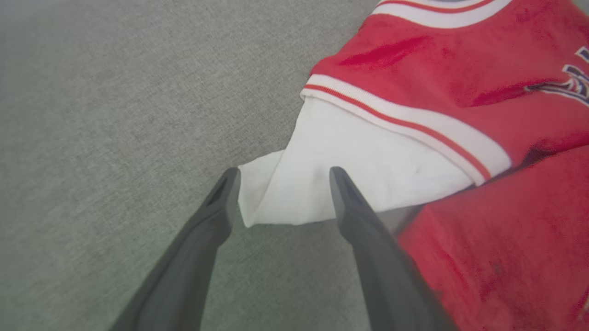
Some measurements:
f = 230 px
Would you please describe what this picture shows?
Two dark gripper fingers reach towards the white part of a red and white garment lying on a plain grey-green surface, with more red fabric beside it.

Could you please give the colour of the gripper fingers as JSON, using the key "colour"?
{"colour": "dark grey"}

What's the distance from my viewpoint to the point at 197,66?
15cm.

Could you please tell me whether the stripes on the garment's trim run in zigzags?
No, the stripes on the trim are plain bands rather than zigzags.

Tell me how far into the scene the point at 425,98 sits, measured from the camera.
13cm.

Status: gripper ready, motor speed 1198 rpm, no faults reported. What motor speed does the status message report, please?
1198 rpm

